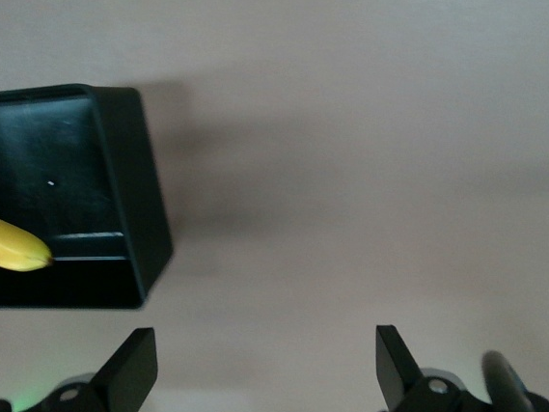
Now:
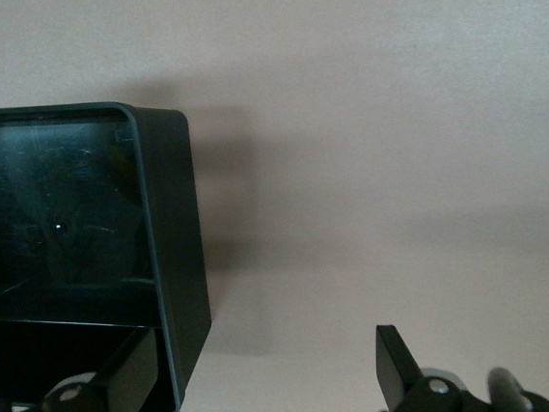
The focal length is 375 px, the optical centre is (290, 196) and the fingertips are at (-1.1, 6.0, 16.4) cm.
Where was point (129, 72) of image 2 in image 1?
[96, 61]
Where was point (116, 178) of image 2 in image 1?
[91, 142]
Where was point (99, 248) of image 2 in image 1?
[84, 198]
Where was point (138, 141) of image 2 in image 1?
[98, 112]
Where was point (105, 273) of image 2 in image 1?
[88, 217]
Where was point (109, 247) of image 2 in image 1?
[91, 197]
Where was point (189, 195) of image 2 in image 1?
[146, 156]
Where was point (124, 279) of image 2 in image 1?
[105, 223]
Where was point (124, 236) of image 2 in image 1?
[102, 188]
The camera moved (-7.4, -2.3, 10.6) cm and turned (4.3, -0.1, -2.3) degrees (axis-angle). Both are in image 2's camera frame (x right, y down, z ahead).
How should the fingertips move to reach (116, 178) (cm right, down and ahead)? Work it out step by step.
In image 1: (91, 142)
Lens distortion: small
Corrected for the turn = (91, 142) rotated by (-4.3, 0.1, 2.3) degrees = (95, 163)
Shift in x = 95 − 116 = -21 px
Pixels from centre = 95 − 290 = -195 px
Depth = (focal length × move right − pixels from centre × move ahead) ÷ shift = (375 × (-7.4) − (-195) × 10.6) ÷ (-21) = (-2775 − (-2067)) ÷ (-21) = -708 ÷ (-21) = 33.7 cm
Right of the camera ≈ -15.9 cm
Down from the camera ≈ -1.7 cm
Offset = (right, down, depth) − fingertips = (-15.9, -1.7, 33.7) − (-1.1, 6.0, 16.4) = (-14.8, -7.7, 17.3) cm
Would the fingertips close on that exact spot? no
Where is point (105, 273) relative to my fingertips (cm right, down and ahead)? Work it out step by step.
In image 1: (88, 217)
Lens distortion: small
Corrected for the turn = (88, 217) rotated by (-4.3, 0.1, 2.3) degrees = (86, 237)
Shift in y = 237 − 273 = -36 px
Pixels from centre = 237 − 196 = 41 px
Depth = (focal length × move down − pixels from centre × move ahead) ÷ shift = (375 × (-2.3) − 41 × 10.6) ÷ (-36) = (-862.5 − 434.6) ÷ (-36) = -1297.1 ÷ (-36) = 36.0 cm
Right of the camera ≈ -18.0 cm
Down from the camera ≈ 7.5 cm
Offset = (right, down, depth) − fingertips = (-18.0, 7.5, 36.0) − (-1.1, 6.0, 16.4) = (-16.9, 1.5, 19.6) cm
Would the fingertips close on that exact spot? no
